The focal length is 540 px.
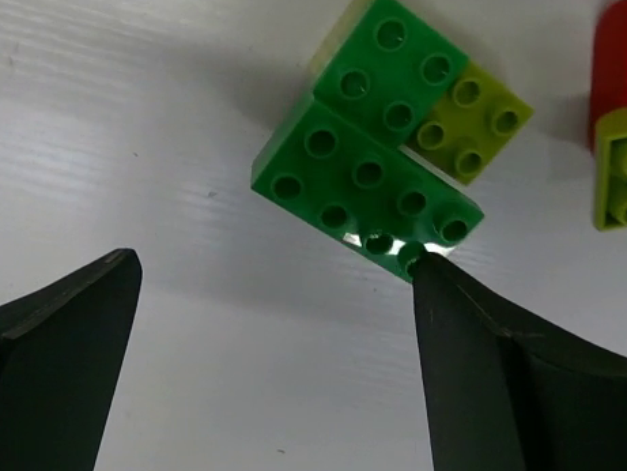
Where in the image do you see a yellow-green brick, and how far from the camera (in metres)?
(475, 121), 0.165 metres

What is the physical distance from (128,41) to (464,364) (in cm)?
13.6

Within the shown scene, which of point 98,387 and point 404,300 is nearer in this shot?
point 98,387

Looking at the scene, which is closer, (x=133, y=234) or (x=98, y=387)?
(x=98, y=387)

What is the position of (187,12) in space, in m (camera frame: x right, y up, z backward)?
(-0.039, 0.069, -0.160)

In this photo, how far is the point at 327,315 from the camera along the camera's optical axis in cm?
22.2

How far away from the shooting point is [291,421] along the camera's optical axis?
252 mm

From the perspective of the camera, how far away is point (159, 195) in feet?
0.62

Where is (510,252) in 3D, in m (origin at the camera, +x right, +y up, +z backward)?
(0.077, -0.006, -0.214)

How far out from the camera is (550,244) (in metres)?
0.21

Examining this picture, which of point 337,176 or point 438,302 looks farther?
point 337,176

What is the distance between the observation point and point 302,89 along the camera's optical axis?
0.17 m

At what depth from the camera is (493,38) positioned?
0.564ft

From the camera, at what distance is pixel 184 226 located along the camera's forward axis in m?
0.20

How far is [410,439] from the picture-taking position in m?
0.26

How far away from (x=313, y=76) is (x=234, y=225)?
6.6cm

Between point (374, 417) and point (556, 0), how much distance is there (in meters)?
0.19

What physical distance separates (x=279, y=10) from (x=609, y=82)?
10.7 centimetres
